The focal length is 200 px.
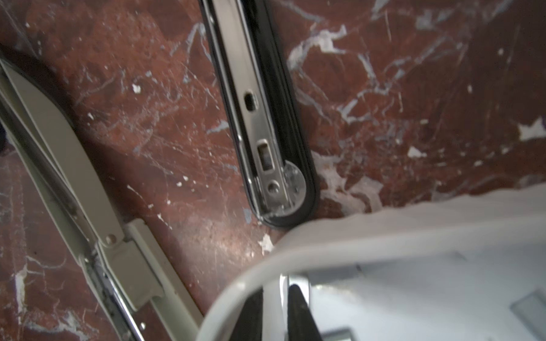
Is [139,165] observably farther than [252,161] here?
Yes

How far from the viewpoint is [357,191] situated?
114 mm

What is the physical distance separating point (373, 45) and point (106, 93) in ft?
0.559

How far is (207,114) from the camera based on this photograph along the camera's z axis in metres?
0.129

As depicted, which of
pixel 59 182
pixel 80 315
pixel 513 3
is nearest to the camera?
pixel 513 3

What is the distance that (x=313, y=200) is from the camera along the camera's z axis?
110mm

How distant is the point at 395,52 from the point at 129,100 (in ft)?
0.533

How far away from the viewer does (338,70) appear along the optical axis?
0.368 feet

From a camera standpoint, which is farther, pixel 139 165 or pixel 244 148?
pixel 139 165

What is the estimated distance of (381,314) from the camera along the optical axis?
0.368 ft

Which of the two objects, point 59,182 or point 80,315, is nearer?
point 59,182

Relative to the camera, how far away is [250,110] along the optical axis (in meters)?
0.109

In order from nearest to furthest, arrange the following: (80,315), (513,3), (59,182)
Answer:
1. (513,3)
2. (59,182)
3. (80,315)

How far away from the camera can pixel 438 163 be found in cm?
10.5

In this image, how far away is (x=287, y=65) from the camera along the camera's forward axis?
11.7cm

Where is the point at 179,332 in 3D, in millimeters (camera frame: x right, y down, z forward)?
(-62, 101, 134)

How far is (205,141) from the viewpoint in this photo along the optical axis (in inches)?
5.13

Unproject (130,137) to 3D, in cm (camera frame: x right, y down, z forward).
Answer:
(-9.7, -2.1, 14.2)

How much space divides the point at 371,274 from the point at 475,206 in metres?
0.059

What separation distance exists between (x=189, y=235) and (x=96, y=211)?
57mm

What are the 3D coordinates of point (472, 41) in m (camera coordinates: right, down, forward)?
(0.095, -0.057, 0.099)

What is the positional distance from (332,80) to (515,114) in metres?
0.086
